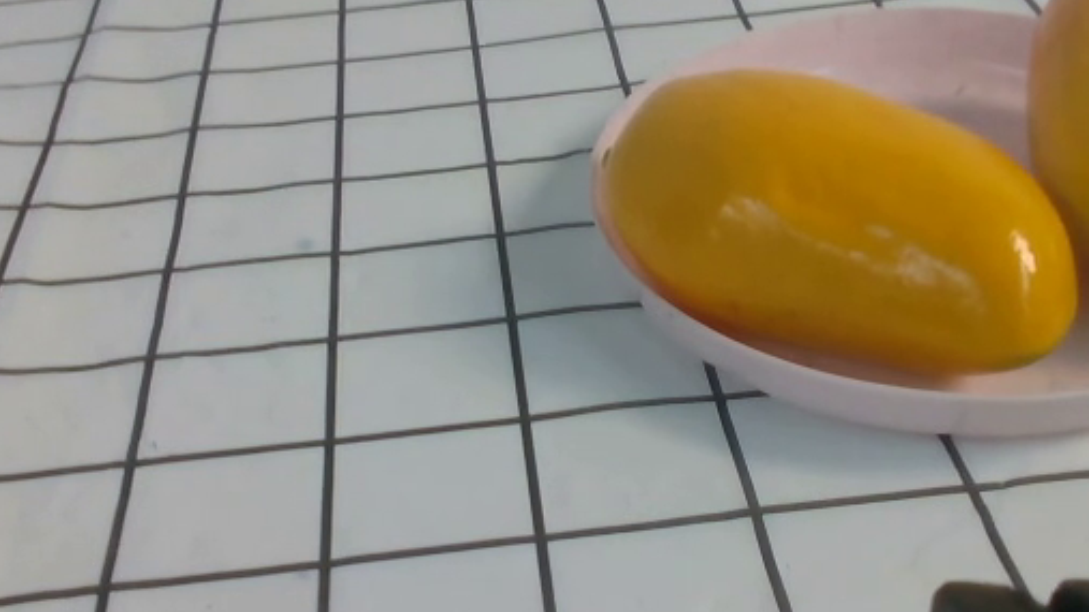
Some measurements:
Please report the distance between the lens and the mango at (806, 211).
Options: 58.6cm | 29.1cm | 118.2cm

29.1cm

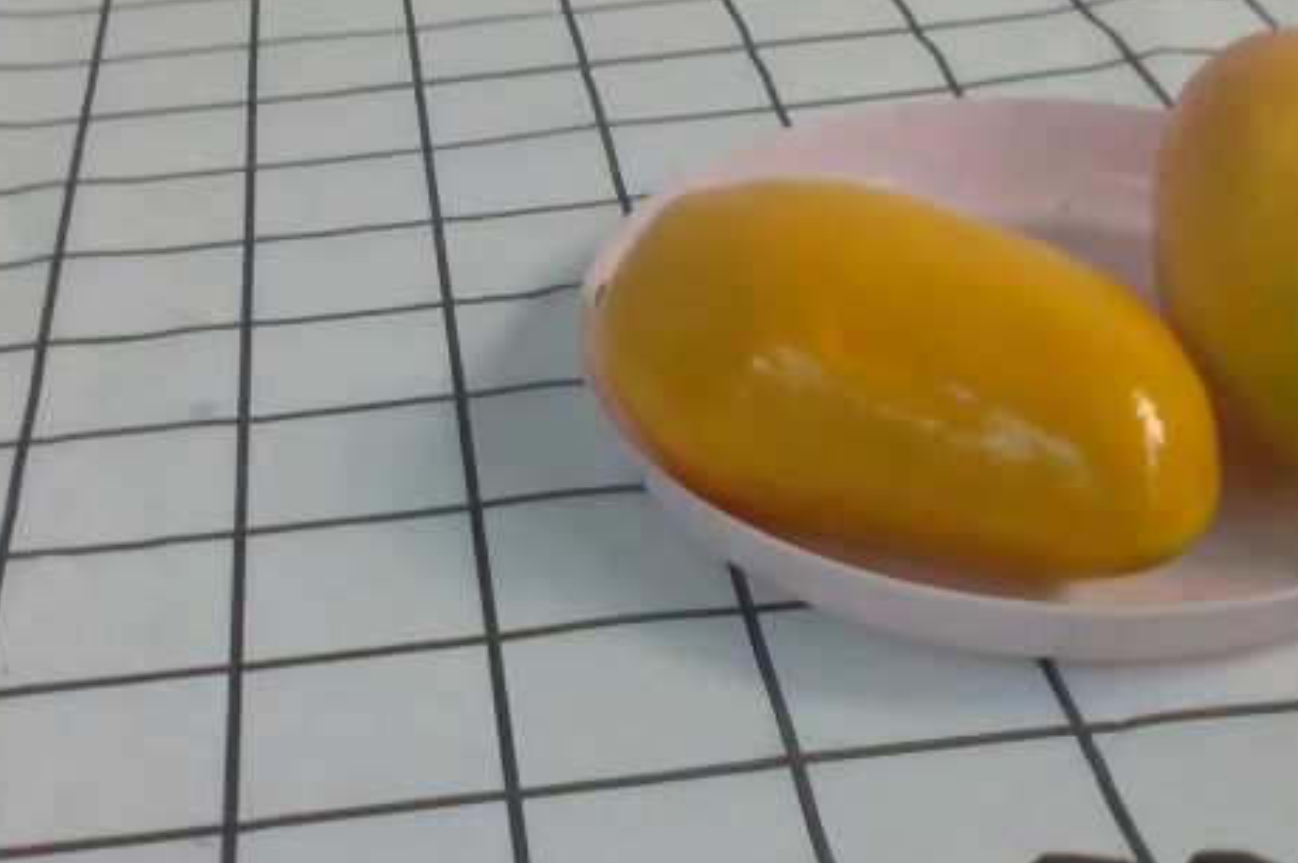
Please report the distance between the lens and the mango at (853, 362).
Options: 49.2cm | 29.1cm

29.1cm

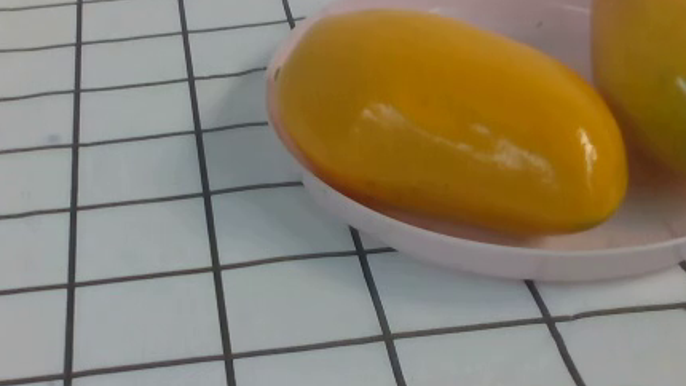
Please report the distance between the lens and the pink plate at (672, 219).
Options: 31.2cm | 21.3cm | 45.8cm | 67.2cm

31.2cm

